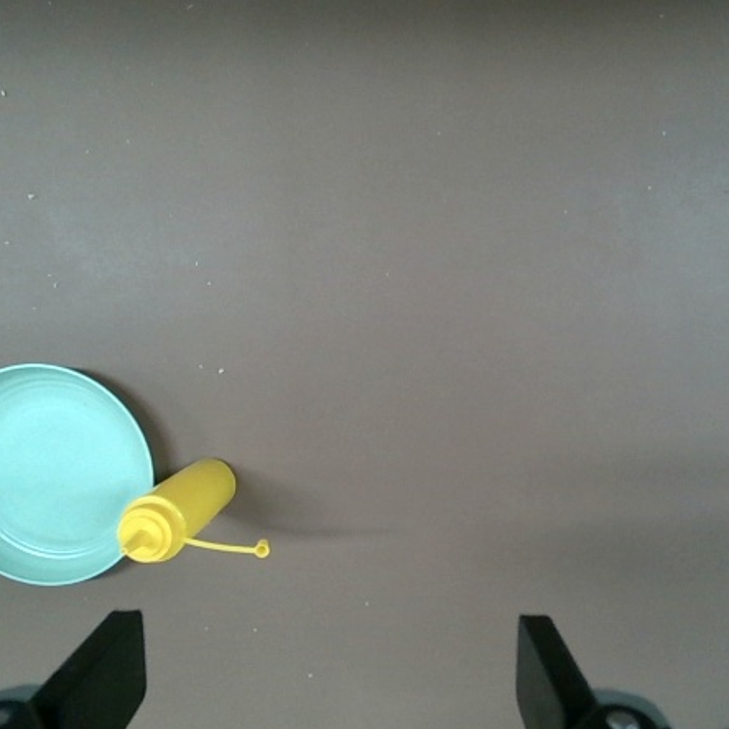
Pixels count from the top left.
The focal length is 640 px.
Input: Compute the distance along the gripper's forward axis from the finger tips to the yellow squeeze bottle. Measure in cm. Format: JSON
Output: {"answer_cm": 25.5}
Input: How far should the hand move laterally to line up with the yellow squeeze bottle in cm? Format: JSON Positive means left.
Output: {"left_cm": 12.9}
